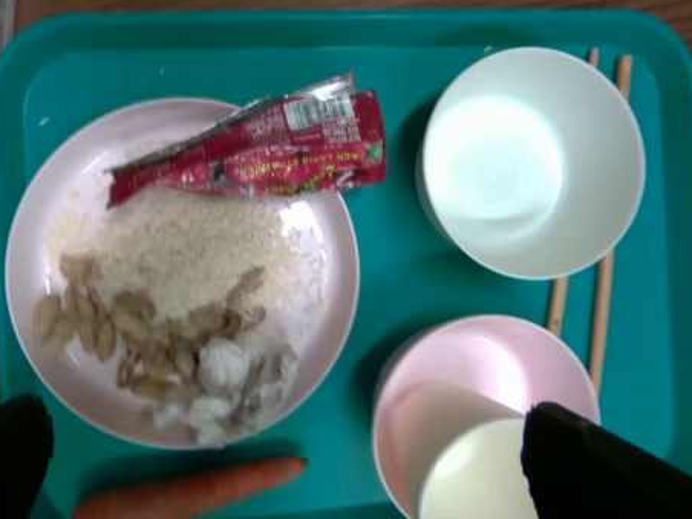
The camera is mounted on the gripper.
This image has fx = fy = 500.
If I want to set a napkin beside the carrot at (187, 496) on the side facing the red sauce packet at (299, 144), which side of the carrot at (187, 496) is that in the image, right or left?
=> Right
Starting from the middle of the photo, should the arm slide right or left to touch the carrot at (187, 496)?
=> Left
